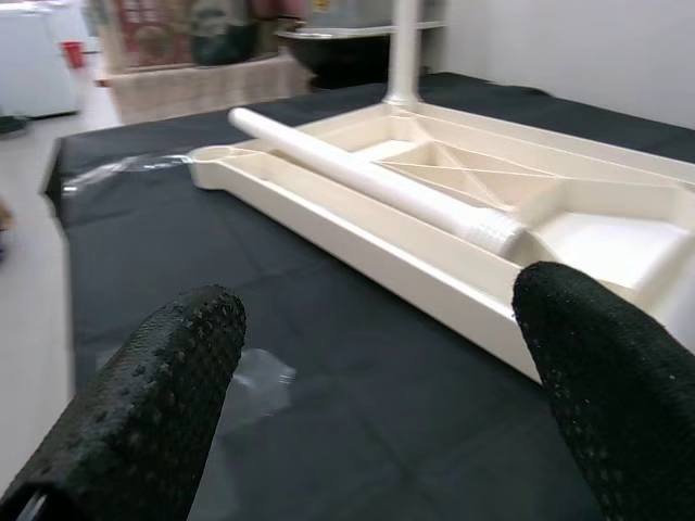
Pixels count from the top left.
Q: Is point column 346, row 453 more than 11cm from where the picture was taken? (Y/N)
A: Y
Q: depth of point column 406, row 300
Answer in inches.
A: Point column 406, row 300 sits about 12.9in away.
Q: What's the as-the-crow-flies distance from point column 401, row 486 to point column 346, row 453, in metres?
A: Close to 0.032m.
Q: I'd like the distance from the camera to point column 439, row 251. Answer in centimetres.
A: Maybe 34.4cm.
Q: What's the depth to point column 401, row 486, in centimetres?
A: The camera is 21.0cm from point column 401, row 486.
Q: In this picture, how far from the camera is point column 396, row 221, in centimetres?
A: Roughly 37.6cm.
